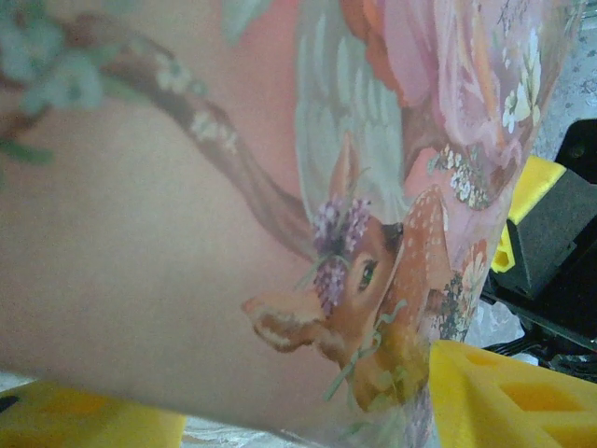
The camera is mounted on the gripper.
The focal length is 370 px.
To grasp the painted fawn at (364, 281), the jaws have to slide right.
In the camera picture, the vertical way to aim at the painted fawn at (364, 281) is up.
